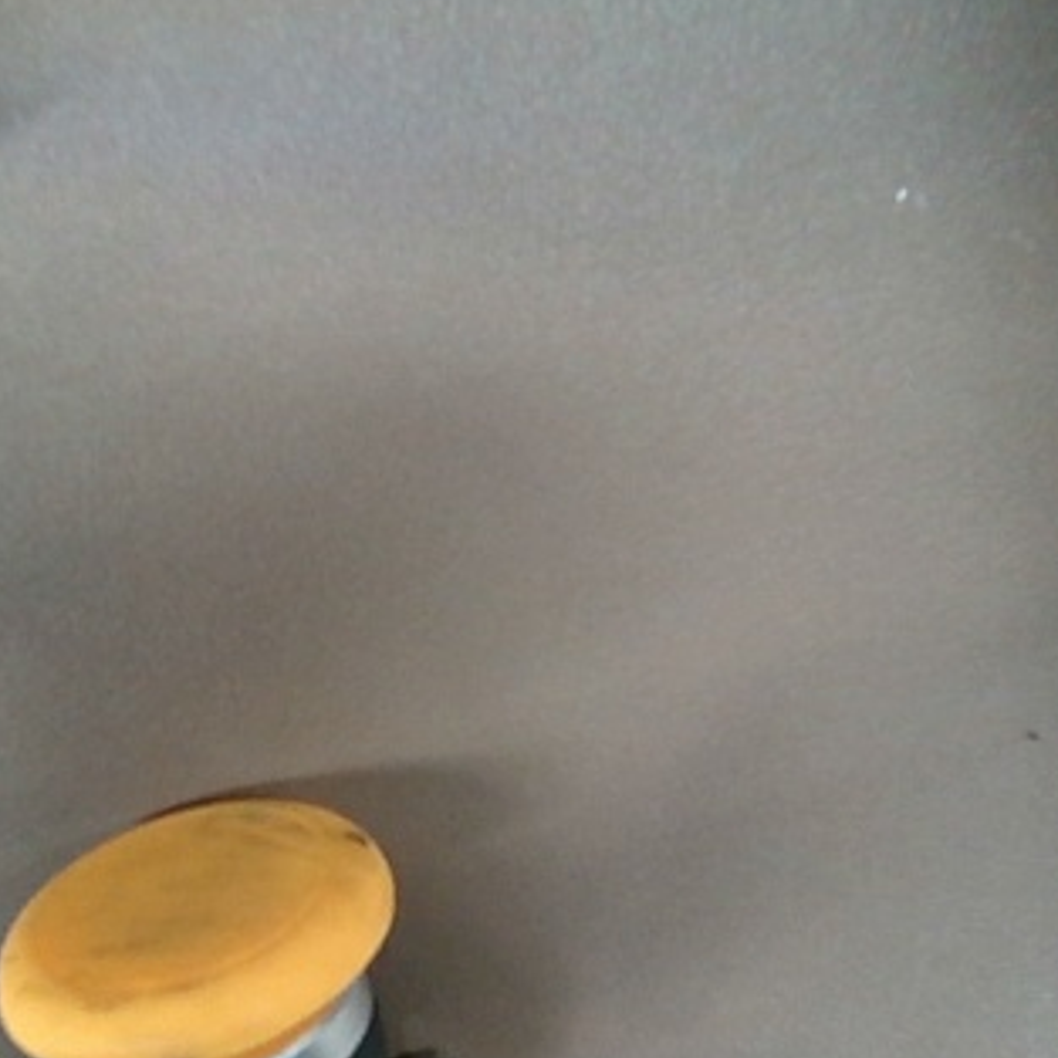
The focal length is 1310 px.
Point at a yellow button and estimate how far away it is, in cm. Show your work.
Position in the image: (197, 941)
Endpoints: (10, 1039), (378, 854)
Size in pixels = sqrt((378 - 10)**2 + (1039 - 854)**2) = 412 px
Actual size ~ 3.9 cm
Depth = focal length * actual size / size in pixels = 1310 * 3.9 / 412 = 12.4 cm
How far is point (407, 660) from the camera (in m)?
0.137
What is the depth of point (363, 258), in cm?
12.2
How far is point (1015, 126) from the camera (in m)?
0.121
